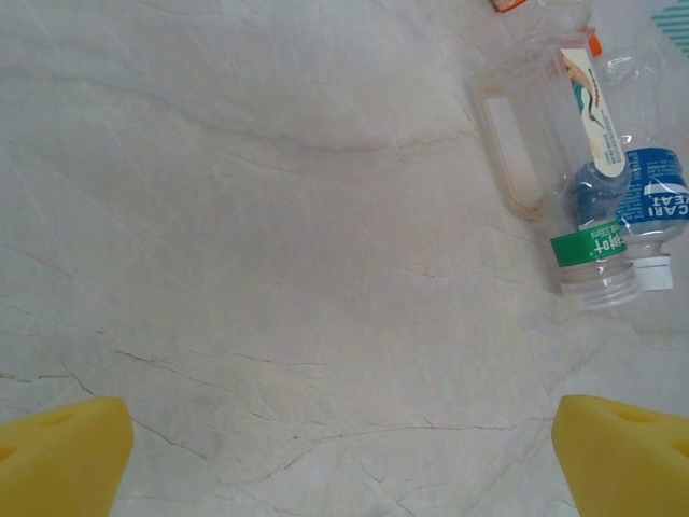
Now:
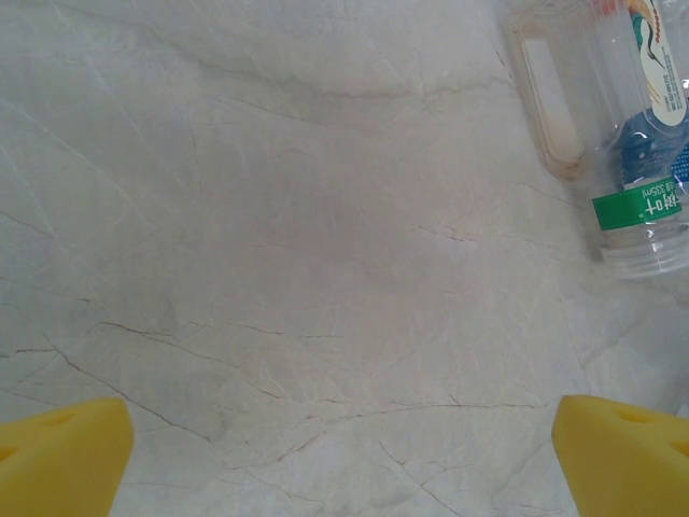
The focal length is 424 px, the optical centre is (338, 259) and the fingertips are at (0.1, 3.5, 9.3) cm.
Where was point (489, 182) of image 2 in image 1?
[458, 224]
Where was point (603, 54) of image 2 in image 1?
[551, 115]
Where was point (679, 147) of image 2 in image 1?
[621, 194]
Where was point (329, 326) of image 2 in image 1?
[314, 355]
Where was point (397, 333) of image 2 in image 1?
[375, 361]
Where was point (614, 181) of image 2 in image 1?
[570, 222]
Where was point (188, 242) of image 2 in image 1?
[190, 280]
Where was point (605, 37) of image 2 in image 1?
[552, 101]
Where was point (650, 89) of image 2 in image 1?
[592, 146]
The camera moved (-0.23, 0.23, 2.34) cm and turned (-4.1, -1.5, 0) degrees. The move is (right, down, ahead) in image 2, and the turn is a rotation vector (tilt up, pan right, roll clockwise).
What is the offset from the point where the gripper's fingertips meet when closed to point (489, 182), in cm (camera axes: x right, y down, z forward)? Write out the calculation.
In image 1: (458, 224)
Lens distortion: small
With the camera's turn undone = (458, 224) rotated by (4.1, 1.5, 0) degrees = (471, 193)
Parallax in x = 471 − 489 = -18 px
Pixels from centre = 471 − 338 = 133 px
Depth = (focal length × move right − pixels from centre × move ahead) ÷ parallax = (424 × (-0.23) − 133 × 2.34) ÷ (-18) = (-97.52 − 311.22) ÷ (-18) = -408.74 ÷ (-18) = 22.7 cm
Right of the camera = (x − centre x) × depth ÷ focal length = (489 − 338) × 22.7 ÷ 424 = 8.1 cm
Down from the camera = (y − centre y) × depth ÷ focal length = (182 − 259) × 22.7 ÷ 424 = -4.1 cm
Offset = (right, down, depth) − fingertips = (8.1, -4.1, 22.7) − (0.1, 3.5, 9.3) = (8.0, -7.6, 13.4) cm
Between the fingers? no
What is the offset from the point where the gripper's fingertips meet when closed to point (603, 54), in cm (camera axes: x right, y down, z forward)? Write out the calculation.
In image 1: (551, 115)
Lens distortion: small
With the camera's turn undone = (551, 115) rotated by (4.1, 1.5, 0) degrees = (571, 78)
Parallax in x = 571 − 603 = -32 px
Pixels from centre = 571 − 338 = 233 px
Depth = (focal length × move right − pixels from centre × move ahead) ÷ parallax = (424 × (-0.23) − 233 × 2.34) ÷ (-32) = (-97.52 − 545.22) ÷ (-32) = -642.74 ÷ (-32) = 20.1 cm
Right of the camera ≈ 12.7 cm
Down from the camera ≈ -9.9 cm
Offset = (right, down, depth) − fingertips = (12.7, -9.9, 20.1) − (0.1, 3.5, 9.3) = (12.6, -13.4, 10.8) cm
Between the fingers? no
